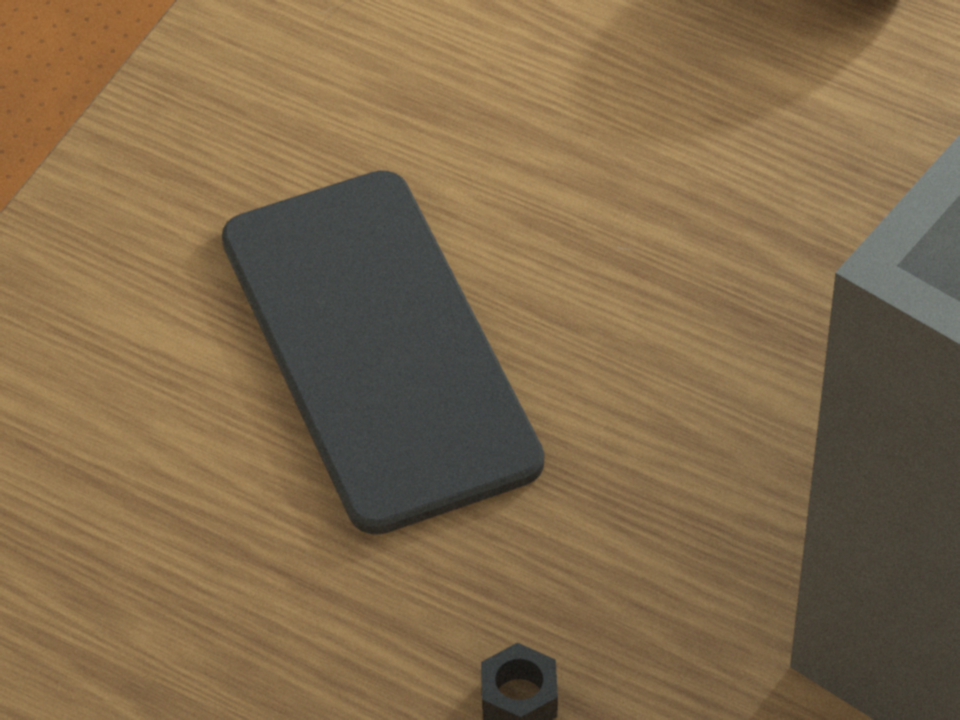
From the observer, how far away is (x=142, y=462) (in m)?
1.237

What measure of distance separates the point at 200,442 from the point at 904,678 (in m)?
0.274

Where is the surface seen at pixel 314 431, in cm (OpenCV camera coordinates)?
(-6.0, 2.6, 123.6)

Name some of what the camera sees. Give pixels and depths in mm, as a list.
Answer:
- phone [381,352]: 1256 mm

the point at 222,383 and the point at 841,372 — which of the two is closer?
the point at 841,372

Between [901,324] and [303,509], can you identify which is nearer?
[901,324]

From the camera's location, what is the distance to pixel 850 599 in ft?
3.695

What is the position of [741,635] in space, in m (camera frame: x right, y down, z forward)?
(0.091, 0.096, 1.191)

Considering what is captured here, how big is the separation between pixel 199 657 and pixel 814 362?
0.831ft

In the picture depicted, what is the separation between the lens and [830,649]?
45.54 inches

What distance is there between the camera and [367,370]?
1.251m

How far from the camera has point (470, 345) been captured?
4.124 ft

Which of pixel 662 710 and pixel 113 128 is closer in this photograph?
pixel 662 710

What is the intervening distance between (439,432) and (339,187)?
4.76 inches

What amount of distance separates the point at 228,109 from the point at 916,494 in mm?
389

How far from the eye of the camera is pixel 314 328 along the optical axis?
1.263m

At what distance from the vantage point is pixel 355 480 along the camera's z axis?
1222mm

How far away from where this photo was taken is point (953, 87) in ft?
4.396
